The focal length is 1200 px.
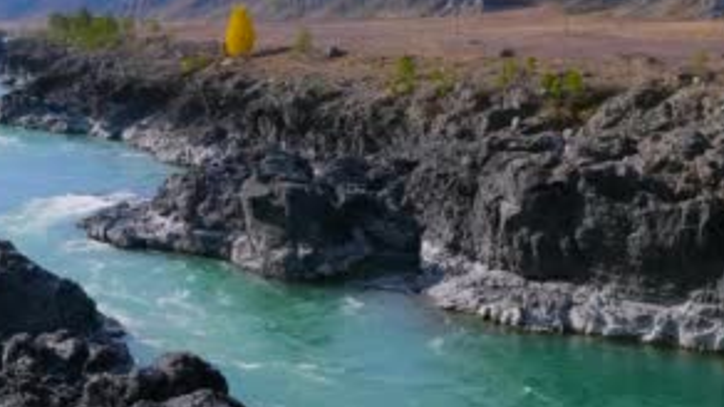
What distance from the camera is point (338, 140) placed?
208ft

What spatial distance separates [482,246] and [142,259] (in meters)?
12.9

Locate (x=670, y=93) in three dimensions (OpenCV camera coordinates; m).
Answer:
(13.18, -4.74, 52.17)

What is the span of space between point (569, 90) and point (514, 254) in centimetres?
1867

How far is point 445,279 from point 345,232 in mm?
4408

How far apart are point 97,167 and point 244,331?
3383 cm

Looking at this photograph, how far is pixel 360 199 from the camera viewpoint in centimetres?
4382

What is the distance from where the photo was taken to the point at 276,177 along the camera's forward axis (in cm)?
4507

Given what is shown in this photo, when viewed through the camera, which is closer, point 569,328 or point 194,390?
point 194,390

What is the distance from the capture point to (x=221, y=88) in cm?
7749

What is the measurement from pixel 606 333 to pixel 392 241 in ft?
32.7

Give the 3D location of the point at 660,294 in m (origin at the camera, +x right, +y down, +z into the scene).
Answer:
(8.80, 2.66, 36.22)

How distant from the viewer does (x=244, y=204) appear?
146 feet

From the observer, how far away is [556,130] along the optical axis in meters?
52.9

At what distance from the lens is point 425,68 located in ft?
240

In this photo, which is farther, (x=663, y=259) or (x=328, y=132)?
(x=328, y=132)

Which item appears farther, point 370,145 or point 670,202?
point 370,145

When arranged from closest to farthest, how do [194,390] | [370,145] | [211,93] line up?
[194,390] < [370,145] < [211,93]

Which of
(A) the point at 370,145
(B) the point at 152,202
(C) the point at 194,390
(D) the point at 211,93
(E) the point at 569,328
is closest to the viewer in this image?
(C) the point at 194,390

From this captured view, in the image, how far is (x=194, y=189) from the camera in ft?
156

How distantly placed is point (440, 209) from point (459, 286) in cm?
567

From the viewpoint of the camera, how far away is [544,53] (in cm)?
8028

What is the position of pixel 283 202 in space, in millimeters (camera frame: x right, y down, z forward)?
(-2801, -48, 42805)
